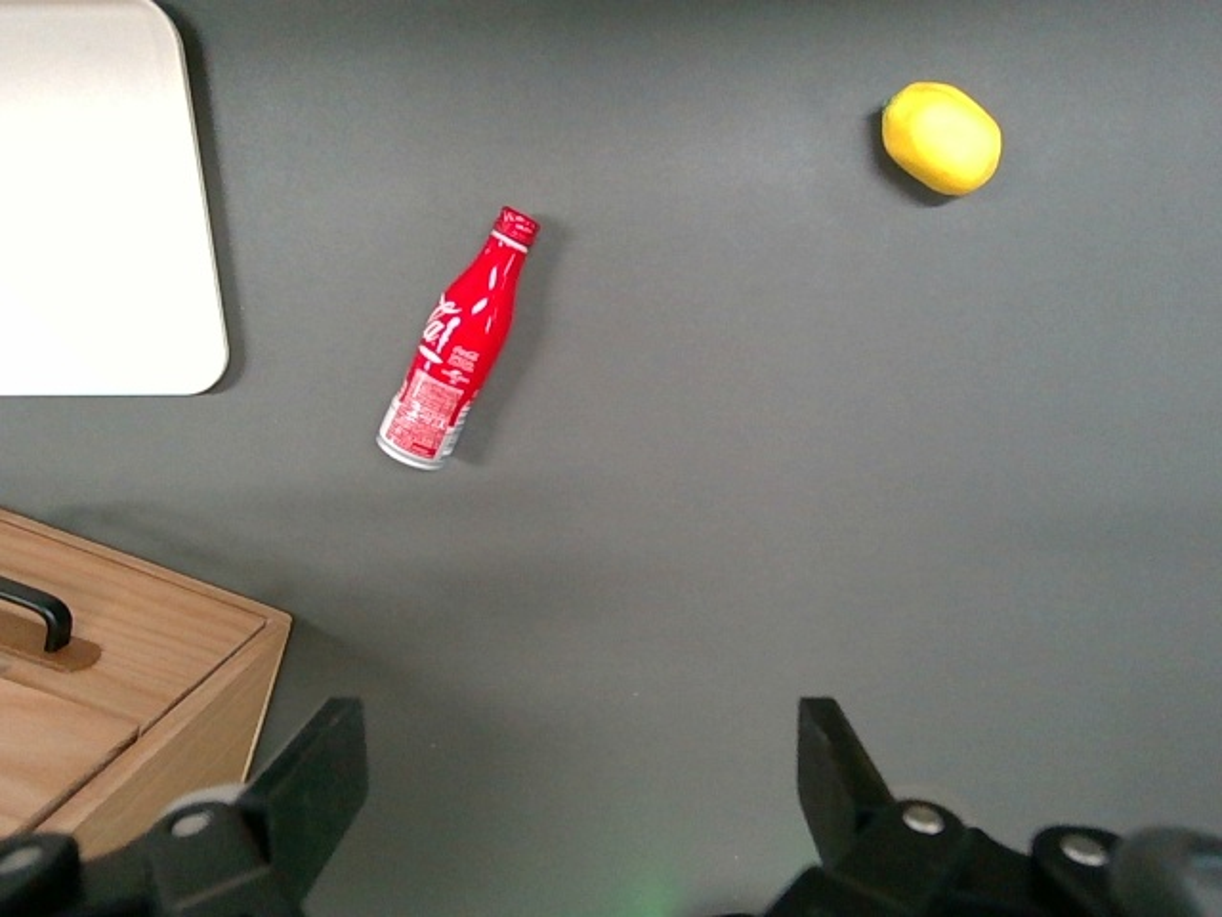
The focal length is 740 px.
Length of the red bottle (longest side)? Roughly 186 mm at its longest.
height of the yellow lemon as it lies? It's 37 mm tall.
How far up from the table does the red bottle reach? It stands 47 mm high.
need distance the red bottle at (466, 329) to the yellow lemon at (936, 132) ~327 mm
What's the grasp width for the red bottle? Best guess: 50 mm.
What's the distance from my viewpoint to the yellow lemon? 464 mm or so.
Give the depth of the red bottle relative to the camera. 488 mm or so.
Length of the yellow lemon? Maybe 82 mm.
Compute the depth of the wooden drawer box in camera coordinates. Looks like 457 mm.
